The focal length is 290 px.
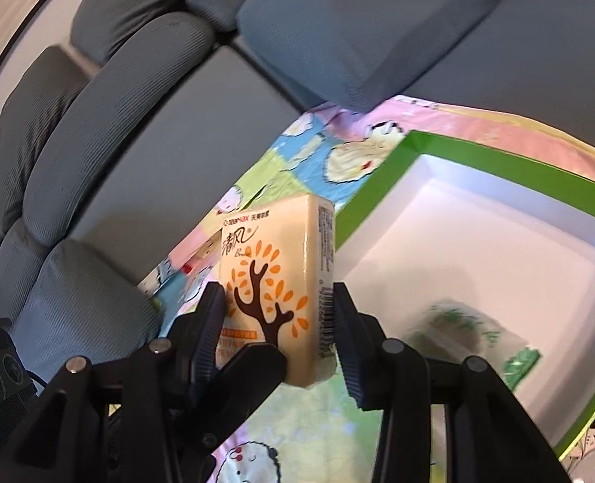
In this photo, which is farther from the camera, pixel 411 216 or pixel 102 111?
pixel 102 111

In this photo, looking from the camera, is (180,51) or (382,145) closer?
(382,145)

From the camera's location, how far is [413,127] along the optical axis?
40.1cm

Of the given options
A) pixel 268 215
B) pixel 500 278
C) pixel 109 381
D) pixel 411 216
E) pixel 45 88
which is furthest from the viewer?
pixel 45 88

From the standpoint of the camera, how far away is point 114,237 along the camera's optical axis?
0.64m

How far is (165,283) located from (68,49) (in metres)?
0.78

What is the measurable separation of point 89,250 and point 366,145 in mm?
682

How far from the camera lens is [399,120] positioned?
16.97 inches

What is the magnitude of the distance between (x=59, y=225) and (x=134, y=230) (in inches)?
8.77

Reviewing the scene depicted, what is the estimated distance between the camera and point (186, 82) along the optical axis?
566 millimetres

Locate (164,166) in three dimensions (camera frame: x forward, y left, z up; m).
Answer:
(0.617, 0.311, 0.172)

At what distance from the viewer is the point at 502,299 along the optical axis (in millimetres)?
193

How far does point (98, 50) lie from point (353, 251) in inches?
29.90

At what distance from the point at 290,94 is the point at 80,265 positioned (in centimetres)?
63.8

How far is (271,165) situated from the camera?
2.048ft

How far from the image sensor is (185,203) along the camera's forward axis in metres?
0.65

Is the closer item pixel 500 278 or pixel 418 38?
pixel 500 278

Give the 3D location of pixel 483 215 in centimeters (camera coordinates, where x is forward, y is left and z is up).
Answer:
(24.3, -18.3, 2.1)

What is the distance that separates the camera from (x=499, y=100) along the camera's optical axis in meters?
0.30

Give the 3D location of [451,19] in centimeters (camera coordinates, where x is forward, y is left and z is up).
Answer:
(41.2, -33.5, 44.8)

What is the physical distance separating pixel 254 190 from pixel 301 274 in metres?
0.55

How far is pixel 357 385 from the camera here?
2.87 inches

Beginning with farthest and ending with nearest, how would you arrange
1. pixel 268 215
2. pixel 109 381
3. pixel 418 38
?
pixel 418 38 → pixel 268 215 → pixel 109 381
